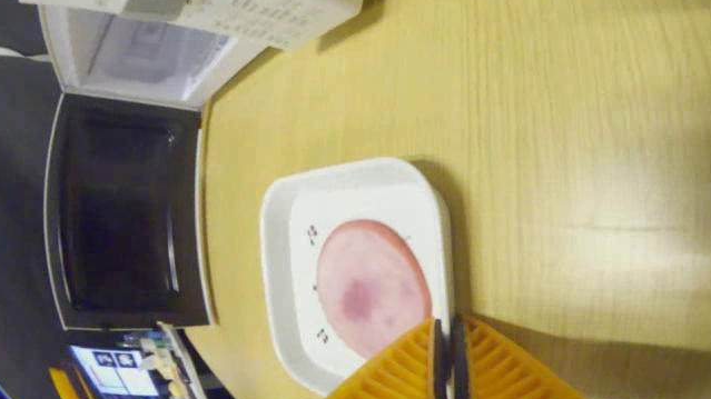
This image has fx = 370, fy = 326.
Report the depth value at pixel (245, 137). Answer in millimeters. 348 mm
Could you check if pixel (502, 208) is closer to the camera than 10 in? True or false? true
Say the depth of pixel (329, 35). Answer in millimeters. 233 mm
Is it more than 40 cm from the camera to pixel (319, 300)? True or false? false
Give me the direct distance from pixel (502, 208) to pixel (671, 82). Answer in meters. 0.083 m
